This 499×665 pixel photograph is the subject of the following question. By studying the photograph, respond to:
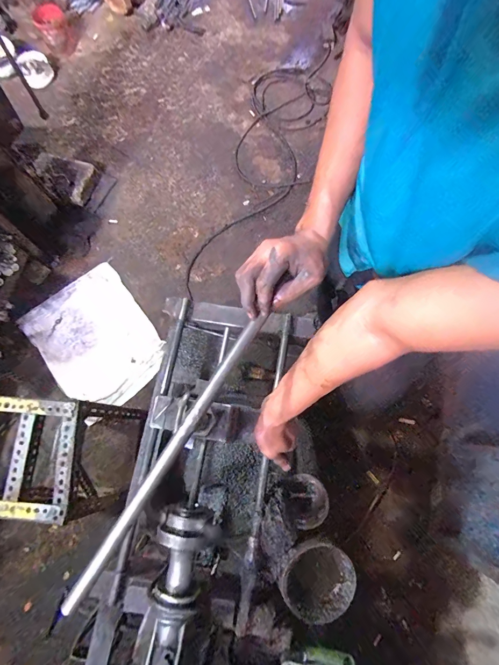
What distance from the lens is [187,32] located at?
1.84m

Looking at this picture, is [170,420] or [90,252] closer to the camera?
[170,420]

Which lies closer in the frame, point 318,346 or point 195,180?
point 318,346

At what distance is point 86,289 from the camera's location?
4.694 ft

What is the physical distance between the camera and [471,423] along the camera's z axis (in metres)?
1.05

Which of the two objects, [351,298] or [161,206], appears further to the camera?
[161,206]

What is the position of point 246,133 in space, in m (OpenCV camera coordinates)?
(-0.018, -1.010, 1.651)

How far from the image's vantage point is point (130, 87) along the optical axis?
175.0 centimetres

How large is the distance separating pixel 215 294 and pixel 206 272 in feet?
0.42

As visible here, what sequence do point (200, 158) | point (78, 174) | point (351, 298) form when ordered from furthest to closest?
point (200, 158), point (78, 174), point (351, 298)

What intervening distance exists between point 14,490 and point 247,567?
543 mm

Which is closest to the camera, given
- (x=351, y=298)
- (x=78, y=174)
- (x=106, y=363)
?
(x=351, y=298)

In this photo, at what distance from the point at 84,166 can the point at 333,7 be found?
1.70 m

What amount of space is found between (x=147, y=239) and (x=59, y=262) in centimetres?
38.3

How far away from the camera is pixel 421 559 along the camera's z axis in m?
1.12

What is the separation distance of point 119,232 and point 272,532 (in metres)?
1.39

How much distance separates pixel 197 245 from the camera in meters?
1.49

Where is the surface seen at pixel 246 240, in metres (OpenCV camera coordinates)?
(-0.013, -0.419, 1.478)

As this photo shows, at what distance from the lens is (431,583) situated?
107.5cm

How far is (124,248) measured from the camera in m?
1.48

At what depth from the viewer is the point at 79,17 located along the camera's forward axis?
1.87 metres

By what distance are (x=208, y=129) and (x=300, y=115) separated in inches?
18.92

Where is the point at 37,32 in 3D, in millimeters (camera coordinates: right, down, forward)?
(-1131, -1602, 1736)
